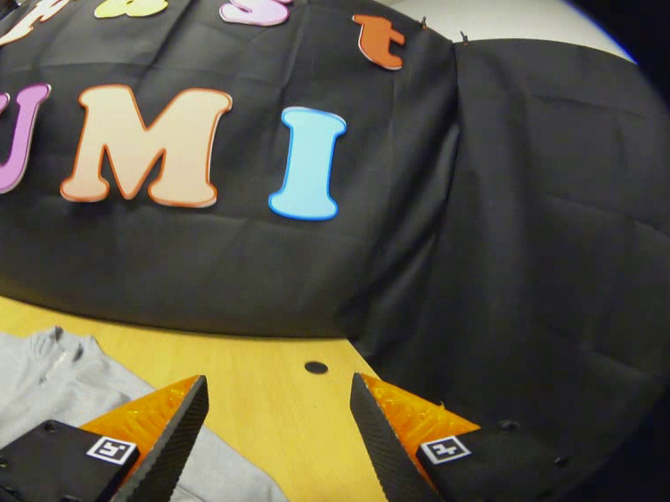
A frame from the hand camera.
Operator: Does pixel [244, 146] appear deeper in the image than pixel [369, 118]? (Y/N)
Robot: N
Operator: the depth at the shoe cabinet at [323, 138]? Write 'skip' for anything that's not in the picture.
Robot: skip
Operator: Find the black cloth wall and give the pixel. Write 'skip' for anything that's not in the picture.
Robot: [514, 239]
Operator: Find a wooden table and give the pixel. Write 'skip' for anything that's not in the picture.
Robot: [265, 392]
